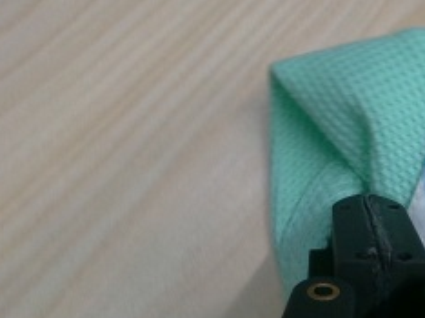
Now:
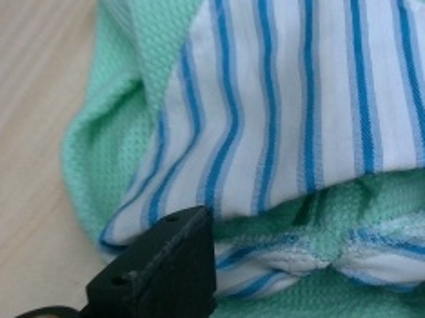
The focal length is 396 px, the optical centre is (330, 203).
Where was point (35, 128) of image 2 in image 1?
[207, 167]
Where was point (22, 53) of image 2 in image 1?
[204, 82]
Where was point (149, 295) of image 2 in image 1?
on the gripper
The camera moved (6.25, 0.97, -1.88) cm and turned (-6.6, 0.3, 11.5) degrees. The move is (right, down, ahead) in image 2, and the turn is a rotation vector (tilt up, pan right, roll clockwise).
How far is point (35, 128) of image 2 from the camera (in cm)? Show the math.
Match in image 1: (207, 167)
Lens distortion: small
Without the rotation = (207, 167) rotated by (6.6, -0.3, -11.5) degrees = (194, 147)
Shift in x = 194 - 35 = 159 px
Pixels from centre = 194 - 330 = -136 px
Depth = (focal length * move right - pixels from centre * move ahead) / shift = (396 * 6.25 - (-136) * (-1.88)) / 159 = (2475 - 255.68) / 159 = 2219.32 / 159 = 14.0 cm
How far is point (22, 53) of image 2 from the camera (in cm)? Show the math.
Match in image 1: (204, 82)
Lens distortion: small
Without the rotation = (204, 82) rotated by (6.6, -0.3, -11.5) degrees = (170, 60)
Shift in x = 170 - 22 = 148 px
Pixels from centre = 170 - 330 = -160 px
Depth = (focal length * move right - pixels from centre * move ahead) / shift = (396 * 6.25 - (-160) * (-1.88)) / 148 = (2475 - 300.8) / 148 = 2174.2 / 148 = 14.7 cm
